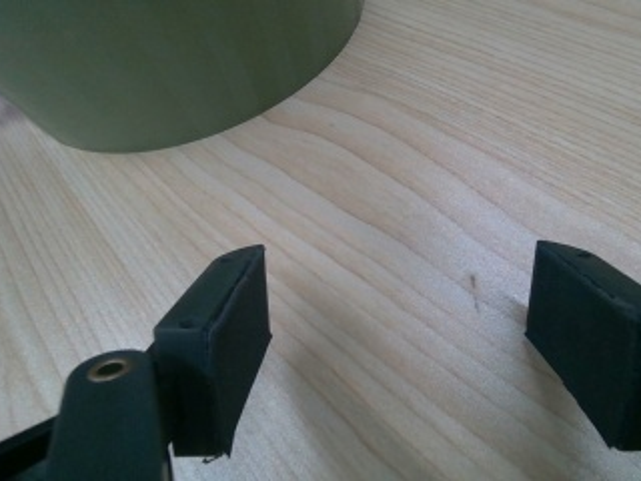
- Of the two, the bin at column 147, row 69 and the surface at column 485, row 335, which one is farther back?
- The bin at column 147, row 69
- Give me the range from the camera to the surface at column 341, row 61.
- 6.7 in
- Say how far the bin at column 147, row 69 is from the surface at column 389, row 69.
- 3.3 in
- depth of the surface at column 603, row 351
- 2.5 in
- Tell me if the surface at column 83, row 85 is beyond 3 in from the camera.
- Yes
